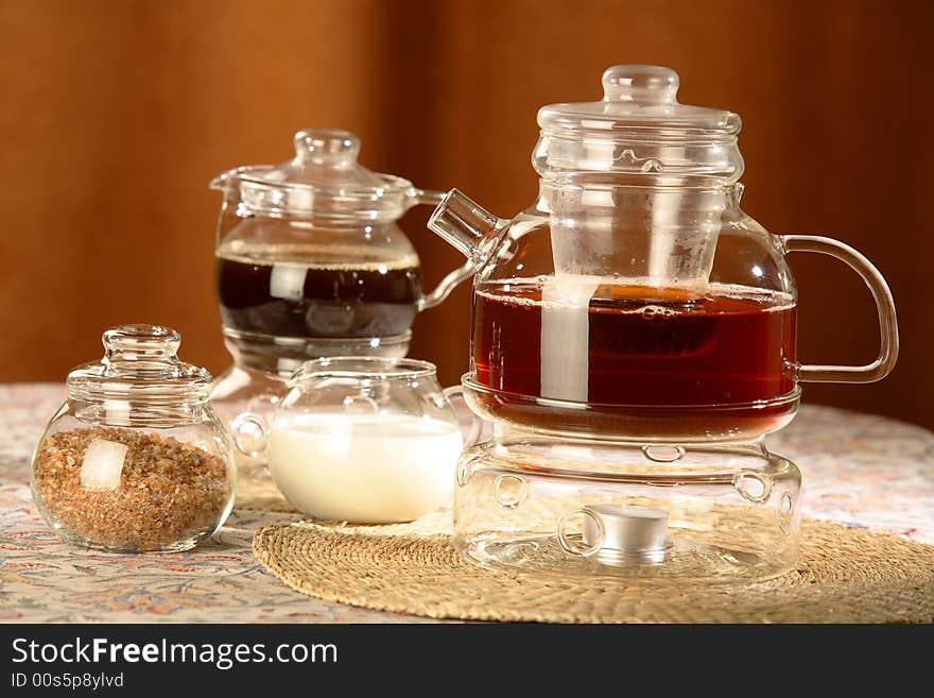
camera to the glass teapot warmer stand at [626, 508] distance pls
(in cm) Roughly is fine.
102 centimeters.
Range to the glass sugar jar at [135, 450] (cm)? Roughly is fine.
102 centimeters.
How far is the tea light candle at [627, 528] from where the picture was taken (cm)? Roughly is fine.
101 centimeters.
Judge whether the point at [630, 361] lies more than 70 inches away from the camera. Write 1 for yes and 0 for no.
0
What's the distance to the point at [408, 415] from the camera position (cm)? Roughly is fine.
113 centimeters.
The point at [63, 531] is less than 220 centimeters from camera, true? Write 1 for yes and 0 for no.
1
